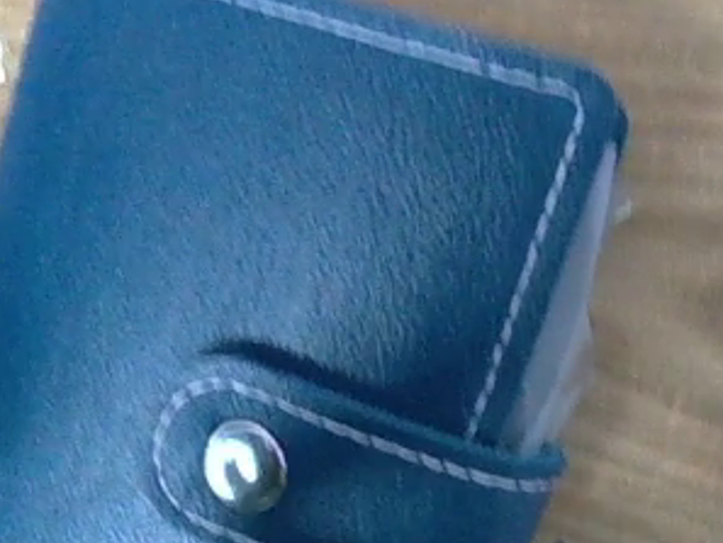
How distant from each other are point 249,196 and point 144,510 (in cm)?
4.0

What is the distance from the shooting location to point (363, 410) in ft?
0.340

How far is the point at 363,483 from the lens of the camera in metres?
0.104

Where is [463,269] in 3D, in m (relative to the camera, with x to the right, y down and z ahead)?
(0.011, 0.000, 0.102)

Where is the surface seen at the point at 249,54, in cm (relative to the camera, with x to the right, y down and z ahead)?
(-1.3, -2.5, 10.9)

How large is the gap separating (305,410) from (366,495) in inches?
0.45

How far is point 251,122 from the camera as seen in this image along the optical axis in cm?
10.9

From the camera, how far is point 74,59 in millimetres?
116

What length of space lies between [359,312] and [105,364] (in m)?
0.033

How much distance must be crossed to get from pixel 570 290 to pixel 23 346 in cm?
6.7

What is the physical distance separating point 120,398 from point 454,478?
42 mm

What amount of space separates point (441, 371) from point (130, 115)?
4.8 cm

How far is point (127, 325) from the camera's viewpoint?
114 millimetres

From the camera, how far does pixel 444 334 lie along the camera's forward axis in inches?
4.04

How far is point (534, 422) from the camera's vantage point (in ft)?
0.346

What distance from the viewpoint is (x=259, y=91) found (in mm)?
108

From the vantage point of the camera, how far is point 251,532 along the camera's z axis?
108 mm

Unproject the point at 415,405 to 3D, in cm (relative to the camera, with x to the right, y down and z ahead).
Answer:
(0.6, 1.5, 10.4)
